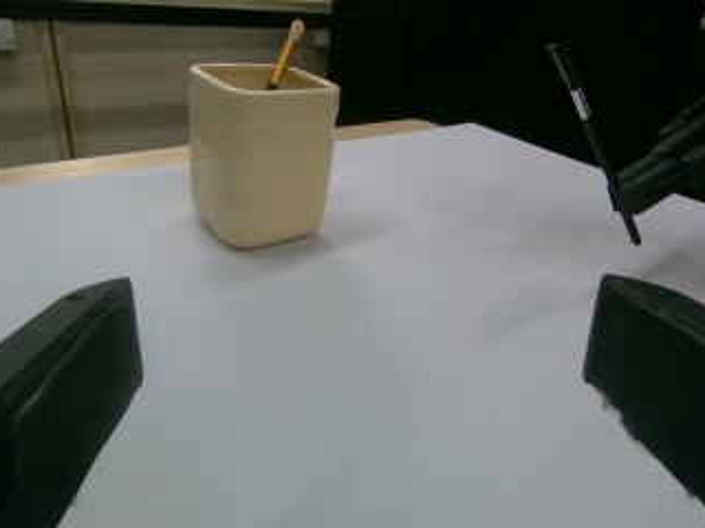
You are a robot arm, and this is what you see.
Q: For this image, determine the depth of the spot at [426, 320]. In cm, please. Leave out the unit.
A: 28.9
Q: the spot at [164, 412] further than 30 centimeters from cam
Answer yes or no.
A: no
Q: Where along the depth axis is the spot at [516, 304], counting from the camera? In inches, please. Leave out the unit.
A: 12.6
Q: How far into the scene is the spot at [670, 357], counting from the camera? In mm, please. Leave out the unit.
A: 77
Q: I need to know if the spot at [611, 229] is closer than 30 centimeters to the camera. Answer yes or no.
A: no
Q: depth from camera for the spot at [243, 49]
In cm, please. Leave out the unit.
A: 157.2
